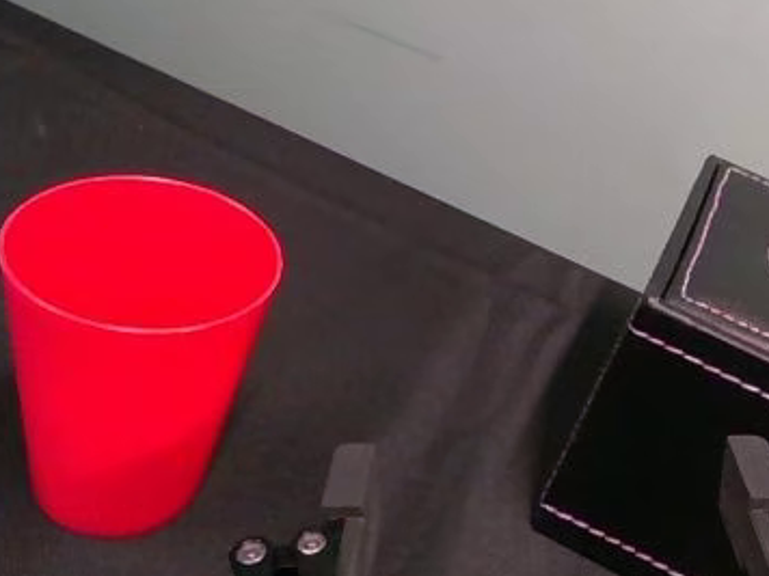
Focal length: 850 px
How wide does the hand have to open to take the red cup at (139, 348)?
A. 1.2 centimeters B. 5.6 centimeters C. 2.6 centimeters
B. 5.6 centimeters
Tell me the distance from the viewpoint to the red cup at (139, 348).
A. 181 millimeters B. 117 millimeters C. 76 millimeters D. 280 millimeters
A. 181 millimeters
